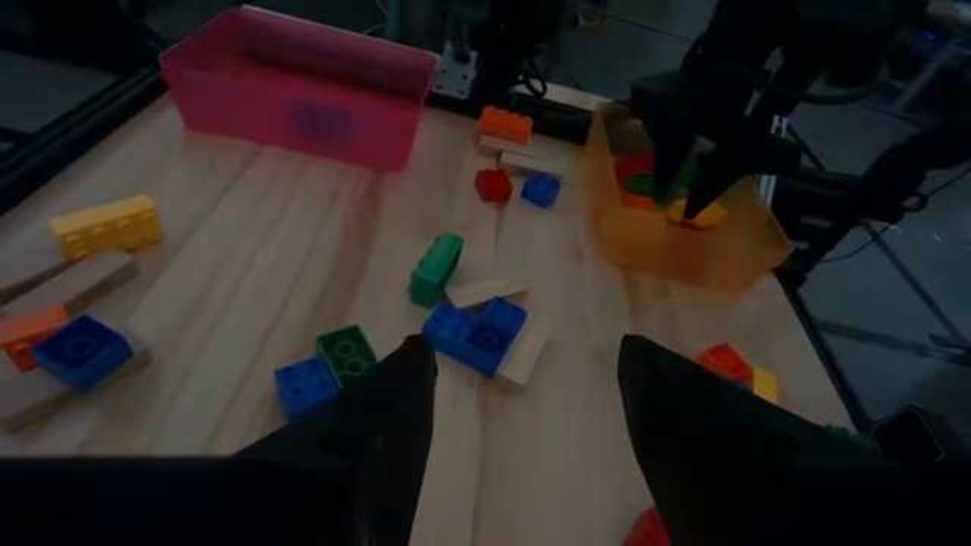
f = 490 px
(1) What's the minimum gripper opening that fits around the yellow-orange brick @ x=119, y=225?
(A) 0.058 m
(B) 0.031 m
Solution: (B) 0.031 m
